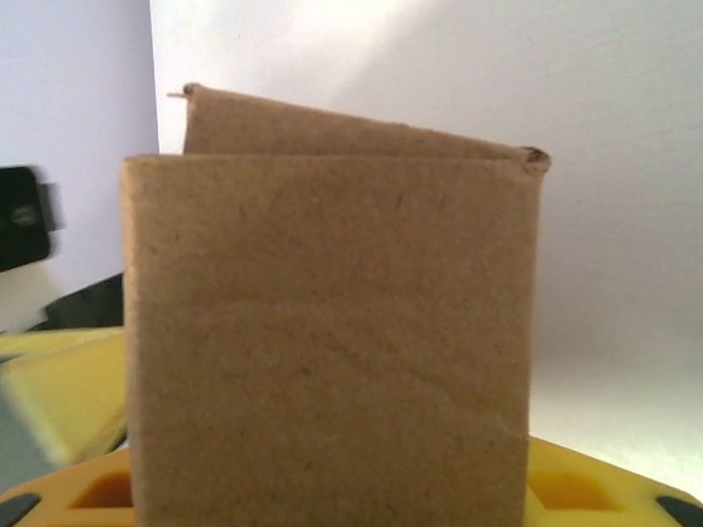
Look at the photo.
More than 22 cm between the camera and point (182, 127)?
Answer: yes
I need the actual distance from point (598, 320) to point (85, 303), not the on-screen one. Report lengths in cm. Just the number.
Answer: 15.5
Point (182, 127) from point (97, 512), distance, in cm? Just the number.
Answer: 48.4
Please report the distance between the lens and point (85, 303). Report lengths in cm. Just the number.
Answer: 15.9
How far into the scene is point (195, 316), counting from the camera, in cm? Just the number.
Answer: 5.3
